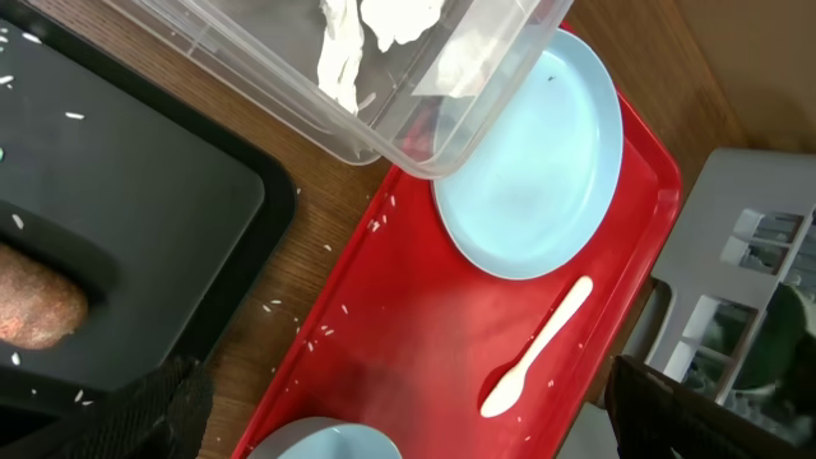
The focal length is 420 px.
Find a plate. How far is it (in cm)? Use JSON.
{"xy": [525, 198], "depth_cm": 33.1}
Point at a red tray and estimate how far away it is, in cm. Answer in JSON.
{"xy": [400, 374], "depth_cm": 31.3}
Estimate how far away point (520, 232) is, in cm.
33.6
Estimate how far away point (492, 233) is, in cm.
32.3
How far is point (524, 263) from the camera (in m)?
0.337
